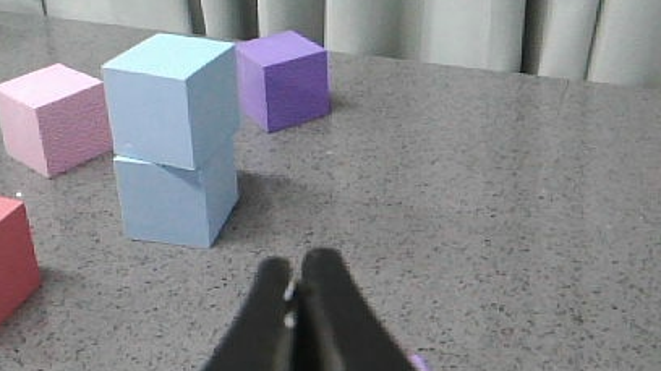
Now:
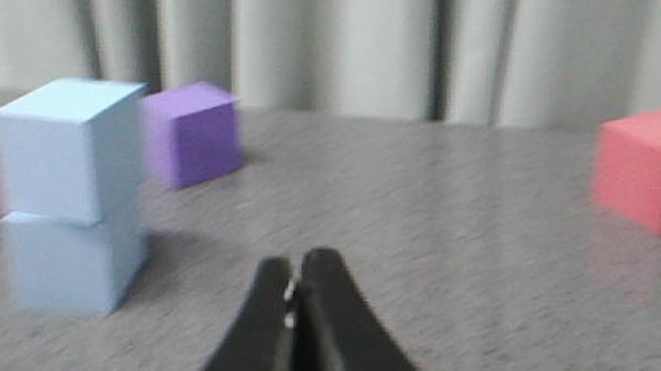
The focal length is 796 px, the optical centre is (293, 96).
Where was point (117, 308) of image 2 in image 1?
[214, 244]
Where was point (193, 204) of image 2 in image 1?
[284, 148]
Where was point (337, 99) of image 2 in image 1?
[426, 47]
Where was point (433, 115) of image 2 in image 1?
[523, 65]
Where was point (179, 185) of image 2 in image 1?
[271, 128]
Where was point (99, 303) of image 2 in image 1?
[198, 239]
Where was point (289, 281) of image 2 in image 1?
on the gripper
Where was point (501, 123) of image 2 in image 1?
[592, 79]
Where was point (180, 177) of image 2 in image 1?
[272, 121]
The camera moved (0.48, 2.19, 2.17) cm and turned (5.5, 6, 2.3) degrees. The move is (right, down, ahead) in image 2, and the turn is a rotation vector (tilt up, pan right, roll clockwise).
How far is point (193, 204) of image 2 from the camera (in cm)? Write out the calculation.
Same point in image 1: (284, 148)
Lens distortion: small
With the camera's turn undone = (284, 148) rotated by (-5.5, -6, -2.3) degrees = (203, 228)
Shift in y = 228 - 204 = 24 px
Pixels from centre = 228 - 96 = 132 px
Depth = (focal length * move down - pixels from centre * move ahead) / shift = (796 * 2.19 - 132 * 2.17) / 24 = (1743.24 - 286.44) / 24 = 1456.8 / 24 = 60.7 cm
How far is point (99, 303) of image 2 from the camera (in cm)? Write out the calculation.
Same point in image 1: (198, 239)
Lens distortion: small
With the camera's turn undone = (198, 239) rotated by (-5.5, -6, -2.3) degrees = (117, 329)
Shift in y = 329 - 303 = 26 px
Pixels from centre = 329 - 96 = 233 px
Depth = (focal length * move down - pixels from centre * move ahead) / shift = (796 * 2.19 - 233 * 2.17) / 26 = (1743.24 - 505.61) / 26 = 1237.63 / 26 = 47.6 cm
